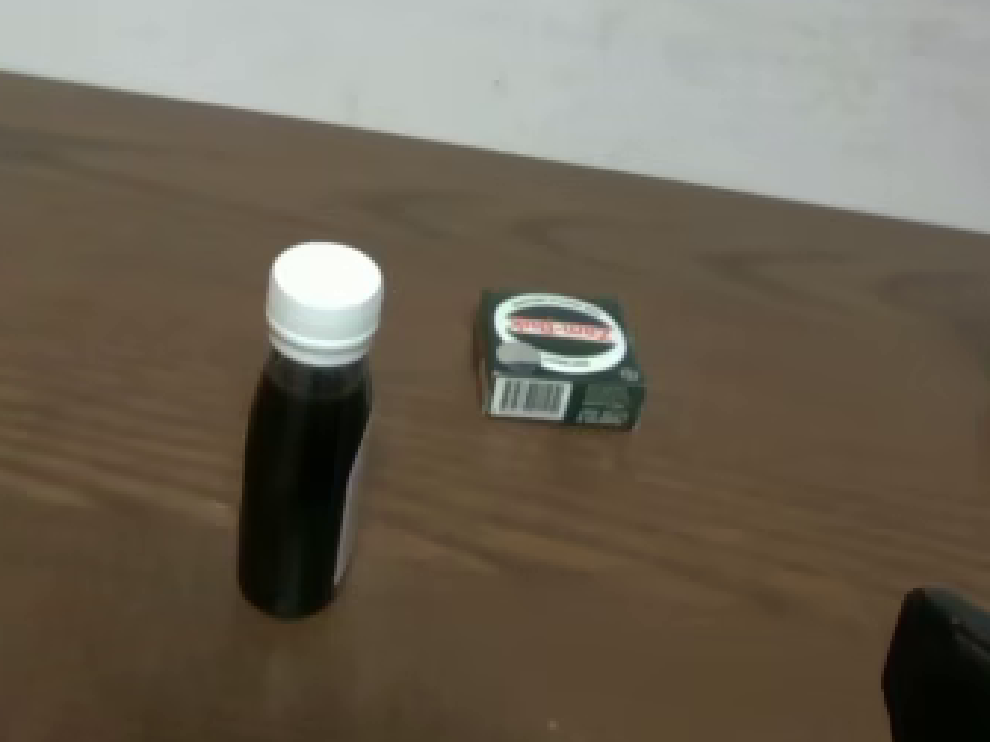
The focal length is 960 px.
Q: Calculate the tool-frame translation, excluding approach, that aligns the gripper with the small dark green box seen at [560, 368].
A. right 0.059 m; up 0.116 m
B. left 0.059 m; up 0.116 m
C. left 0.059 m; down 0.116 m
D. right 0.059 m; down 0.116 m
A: D. right 0.059 m; down 0.116 m
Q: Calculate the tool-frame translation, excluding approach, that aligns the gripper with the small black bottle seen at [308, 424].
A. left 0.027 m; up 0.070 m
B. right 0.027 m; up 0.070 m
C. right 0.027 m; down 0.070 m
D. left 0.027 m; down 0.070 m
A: D. left 0.027 m; down 0.070 m
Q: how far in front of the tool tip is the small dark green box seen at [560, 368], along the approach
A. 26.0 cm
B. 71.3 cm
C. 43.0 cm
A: A. 26.0 cm
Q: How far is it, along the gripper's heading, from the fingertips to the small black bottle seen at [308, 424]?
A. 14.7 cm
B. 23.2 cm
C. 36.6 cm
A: A. 14.7 cm
